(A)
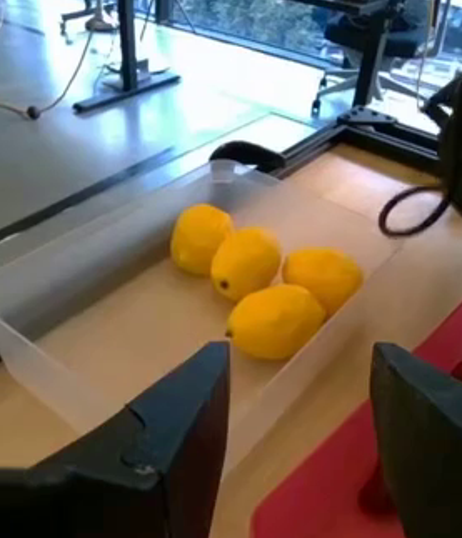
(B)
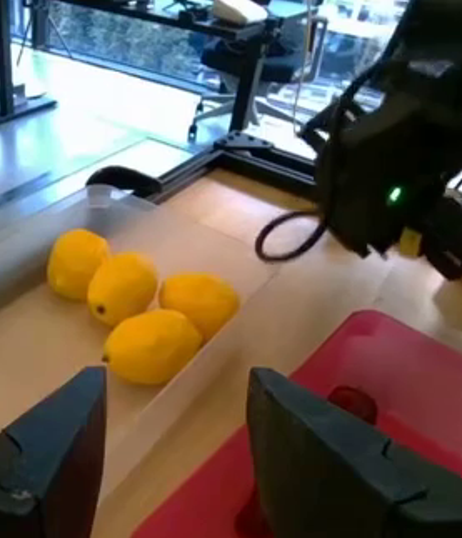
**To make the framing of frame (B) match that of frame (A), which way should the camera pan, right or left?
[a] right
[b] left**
[b]

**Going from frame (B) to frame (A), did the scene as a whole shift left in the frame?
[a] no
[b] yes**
[a]

